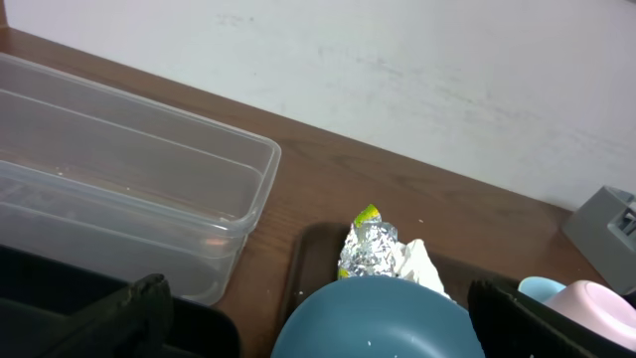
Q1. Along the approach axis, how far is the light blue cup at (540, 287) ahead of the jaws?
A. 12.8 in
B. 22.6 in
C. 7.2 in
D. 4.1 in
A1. C.

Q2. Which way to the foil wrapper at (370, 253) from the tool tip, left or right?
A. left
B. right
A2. B.

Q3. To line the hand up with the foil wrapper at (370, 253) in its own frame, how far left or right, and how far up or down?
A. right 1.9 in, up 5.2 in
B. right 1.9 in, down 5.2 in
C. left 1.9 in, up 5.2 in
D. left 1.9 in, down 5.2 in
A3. B.

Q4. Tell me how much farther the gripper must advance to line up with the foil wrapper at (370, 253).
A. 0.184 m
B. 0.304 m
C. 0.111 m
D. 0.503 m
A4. A.

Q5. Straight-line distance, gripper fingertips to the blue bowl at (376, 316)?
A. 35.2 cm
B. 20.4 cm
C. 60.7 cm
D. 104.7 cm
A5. B.

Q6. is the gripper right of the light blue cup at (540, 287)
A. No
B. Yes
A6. A.

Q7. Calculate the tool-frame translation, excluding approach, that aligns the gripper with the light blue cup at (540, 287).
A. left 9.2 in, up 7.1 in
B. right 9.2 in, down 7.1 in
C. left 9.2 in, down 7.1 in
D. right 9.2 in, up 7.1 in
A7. B.

